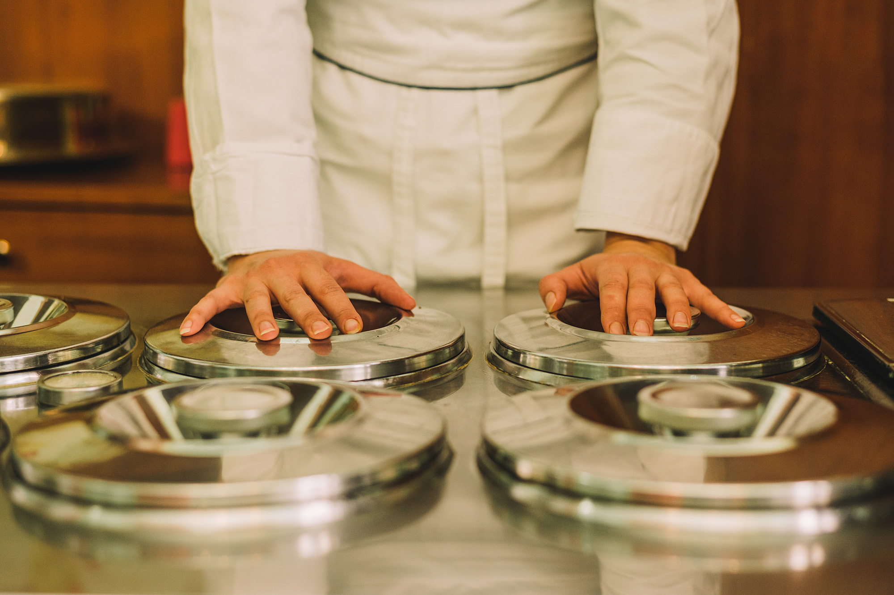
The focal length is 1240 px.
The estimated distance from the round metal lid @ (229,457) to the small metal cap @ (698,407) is 23.8 centimeters.
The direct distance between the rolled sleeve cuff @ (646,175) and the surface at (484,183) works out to 21.4 centimeters.
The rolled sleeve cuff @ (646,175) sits 115.6 centimeters from the camera.
